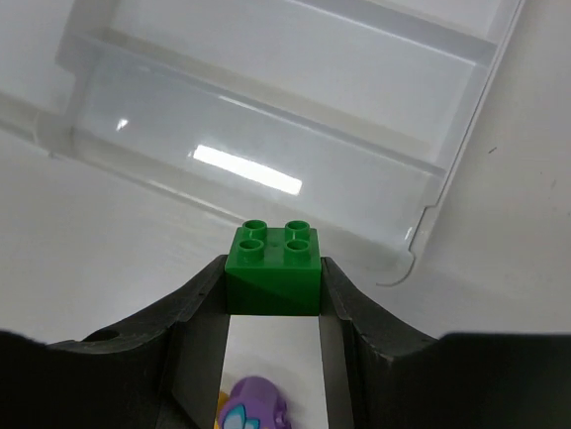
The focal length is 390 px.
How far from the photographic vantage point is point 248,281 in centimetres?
12.8

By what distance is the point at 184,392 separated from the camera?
79mm

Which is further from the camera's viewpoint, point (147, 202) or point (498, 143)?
point (147, 202)

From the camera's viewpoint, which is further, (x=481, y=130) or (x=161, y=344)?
(x=481, y=130)

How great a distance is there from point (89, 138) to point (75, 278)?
109 millimetres

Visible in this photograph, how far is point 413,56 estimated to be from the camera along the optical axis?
264mm

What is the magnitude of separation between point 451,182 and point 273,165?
0.409 ft

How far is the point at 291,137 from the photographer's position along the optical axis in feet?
0.904

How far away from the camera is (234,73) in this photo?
0.912 ft

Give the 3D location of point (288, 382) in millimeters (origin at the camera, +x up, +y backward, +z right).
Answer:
(-124, -286, 2)

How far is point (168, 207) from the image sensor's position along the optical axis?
0.289 meters

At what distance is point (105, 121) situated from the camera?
0.290m

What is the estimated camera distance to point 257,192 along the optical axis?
28.0 centimetres

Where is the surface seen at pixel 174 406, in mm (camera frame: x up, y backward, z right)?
(-37, -74, -21)

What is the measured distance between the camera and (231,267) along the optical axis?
127mm

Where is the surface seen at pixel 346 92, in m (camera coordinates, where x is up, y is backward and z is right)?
(0.085, -0.270, 0.043)

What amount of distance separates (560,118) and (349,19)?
15.8 cm

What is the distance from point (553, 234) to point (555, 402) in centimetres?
28.2

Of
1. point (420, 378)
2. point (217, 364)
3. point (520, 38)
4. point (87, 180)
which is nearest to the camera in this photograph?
point (420, 378)

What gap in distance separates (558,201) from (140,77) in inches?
12.15

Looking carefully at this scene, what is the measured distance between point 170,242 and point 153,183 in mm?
45

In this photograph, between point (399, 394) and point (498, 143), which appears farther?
point (498, 143)

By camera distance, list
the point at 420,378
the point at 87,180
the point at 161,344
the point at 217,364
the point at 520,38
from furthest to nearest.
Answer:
1. the point at 87,180
2. the point at 520,38
3. the point at 217,364
4. the point at 161,344
5. the point at 420,378
